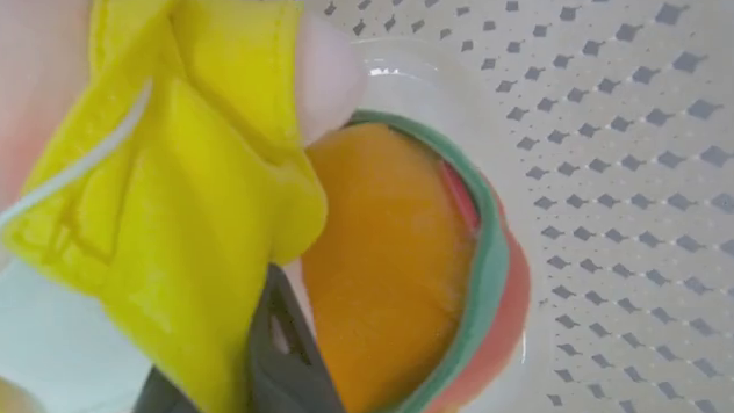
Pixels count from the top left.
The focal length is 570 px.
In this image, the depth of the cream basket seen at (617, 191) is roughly 21.4 centimeters.
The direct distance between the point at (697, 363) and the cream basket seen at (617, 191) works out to 6.0 centimeters.
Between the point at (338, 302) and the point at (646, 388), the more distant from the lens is the point at (646, 388).
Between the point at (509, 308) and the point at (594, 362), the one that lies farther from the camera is the point at (594, 362).
